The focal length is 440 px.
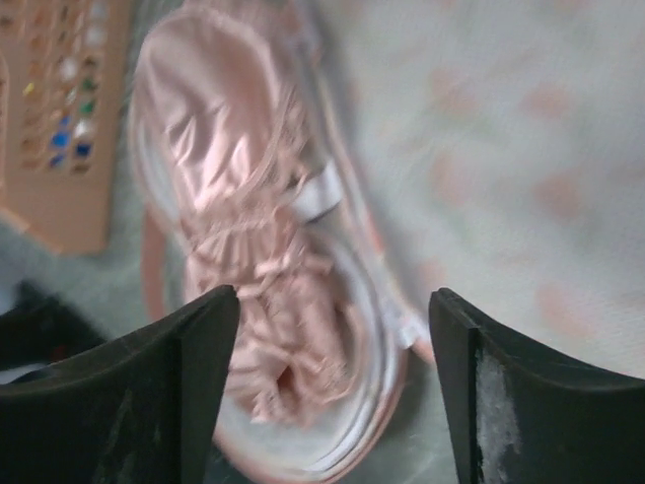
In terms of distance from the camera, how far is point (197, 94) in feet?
0.944

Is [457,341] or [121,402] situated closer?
[121,402]

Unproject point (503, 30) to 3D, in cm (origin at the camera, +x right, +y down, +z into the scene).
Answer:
(8.9, -10.3, 20.8)

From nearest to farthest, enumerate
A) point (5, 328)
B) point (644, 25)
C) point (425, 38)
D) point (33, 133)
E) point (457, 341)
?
1. point (457, 341)
2. point (644, 25)
3. point (425, 38)
4. point (33, 133)
5. point (5, 328)

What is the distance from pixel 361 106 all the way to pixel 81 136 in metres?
0.292

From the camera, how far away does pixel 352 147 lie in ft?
0.868

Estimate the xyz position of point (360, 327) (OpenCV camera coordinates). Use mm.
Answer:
(20, 45, 231)

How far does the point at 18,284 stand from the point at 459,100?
2.025 ft

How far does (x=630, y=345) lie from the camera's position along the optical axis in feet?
0.594

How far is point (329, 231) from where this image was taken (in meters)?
0.257

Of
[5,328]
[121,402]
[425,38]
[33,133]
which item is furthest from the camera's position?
[5,328]

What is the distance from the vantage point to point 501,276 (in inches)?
8.44

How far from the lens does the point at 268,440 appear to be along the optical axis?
0.271 metres

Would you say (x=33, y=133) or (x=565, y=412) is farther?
(x=33, y=133)

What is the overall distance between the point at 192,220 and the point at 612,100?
0.255m

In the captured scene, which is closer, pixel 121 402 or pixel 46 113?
pixel 121 402

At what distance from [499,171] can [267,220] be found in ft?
0.434

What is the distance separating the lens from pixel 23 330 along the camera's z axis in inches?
19.42

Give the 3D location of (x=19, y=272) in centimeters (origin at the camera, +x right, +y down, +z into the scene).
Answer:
(-40.1, 4.0, 60.6)

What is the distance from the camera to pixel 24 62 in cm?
36.8

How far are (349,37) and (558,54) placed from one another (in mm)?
122

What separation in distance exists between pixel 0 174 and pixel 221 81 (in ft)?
0.774

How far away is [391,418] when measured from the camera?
25.7 cm
